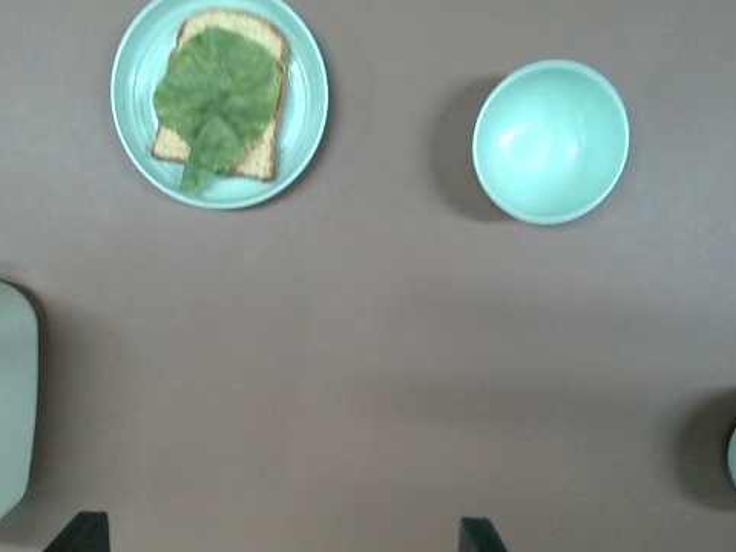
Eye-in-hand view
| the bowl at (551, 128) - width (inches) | 5 |
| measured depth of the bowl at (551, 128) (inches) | 22 |
